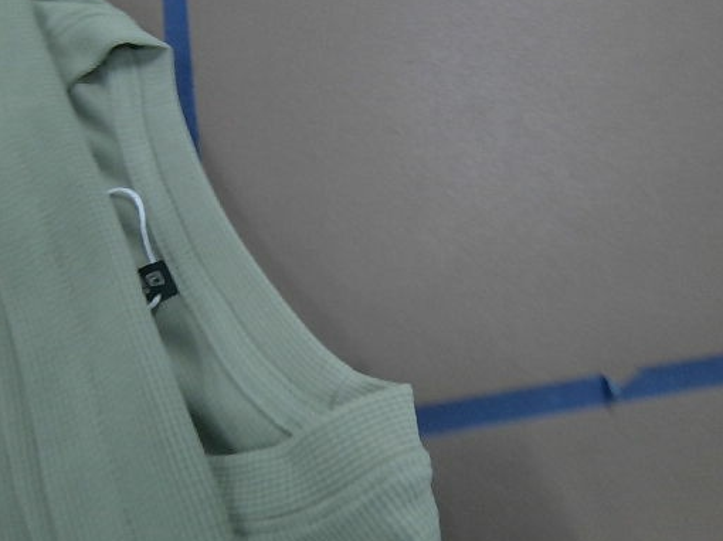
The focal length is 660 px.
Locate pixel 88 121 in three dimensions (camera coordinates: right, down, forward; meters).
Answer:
(-0.098, -0.054, 0.235)

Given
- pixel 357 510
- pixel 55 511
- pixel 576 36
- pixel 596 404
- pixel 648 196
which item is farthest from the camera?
pixel 576 36

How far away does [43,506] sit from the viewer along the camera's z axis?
0.191 metres

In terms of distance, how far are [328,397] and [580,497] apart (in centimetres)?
8.2

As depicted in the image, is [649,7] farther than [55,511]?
Yes

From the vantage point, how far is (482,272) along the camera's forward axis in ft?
0.745

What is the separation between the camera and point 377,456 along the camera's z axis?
0.545 feet

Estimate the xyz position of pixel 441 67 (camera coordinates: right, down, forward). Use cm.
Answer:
(3.2, -8.1, 25.8)

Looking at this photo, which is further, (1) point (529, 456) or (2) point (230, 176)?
(2) point (230, 176)

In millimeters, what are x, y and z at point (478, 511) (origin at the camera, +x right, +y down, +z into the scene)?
(35, 72, 197)

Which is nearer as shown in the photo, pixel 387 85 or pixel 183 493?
pixel 183 493

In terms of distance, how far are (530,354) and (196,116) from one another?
0.499ft

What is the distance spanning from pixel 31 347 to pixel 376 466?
0.374 feet

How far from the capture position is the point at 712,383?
21.1cm

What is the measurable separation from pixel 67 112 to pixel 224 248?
2.96 inches

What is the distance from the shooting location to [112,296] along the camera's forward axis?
202 millimetres

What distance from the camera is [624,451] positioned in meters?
0.203

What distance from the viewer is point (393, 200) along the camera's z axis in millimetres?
238

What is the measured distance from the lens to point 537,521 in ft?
0.638

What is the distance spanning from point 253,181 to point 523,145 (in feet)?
0.335

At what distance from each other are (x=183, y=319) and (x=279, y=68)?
0.112 metres

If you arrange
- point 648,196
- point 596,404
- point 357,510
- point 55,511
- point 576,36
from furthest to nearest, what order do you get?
1. point 576,36
2. point 648,196
3. point 596,404
4. point 55,511
5. point 357,510

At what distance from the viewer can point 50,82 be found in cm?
22.8
